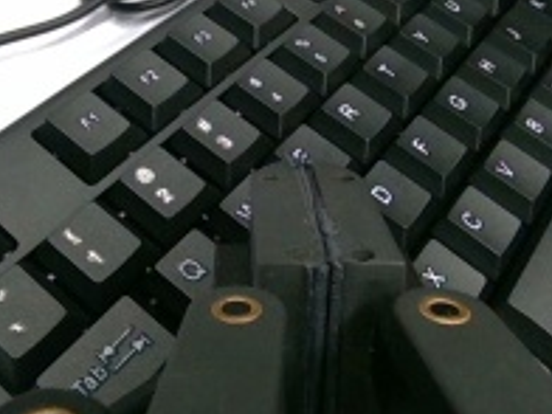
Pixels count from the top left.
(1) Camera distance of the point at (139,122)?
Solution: Roughly 140 millimetres.
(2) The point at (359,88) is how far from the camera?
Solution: The point at (359,88) sits about 160 millimetres away.
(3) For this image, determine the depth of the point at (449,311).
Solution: It's about 72 millimetres away.
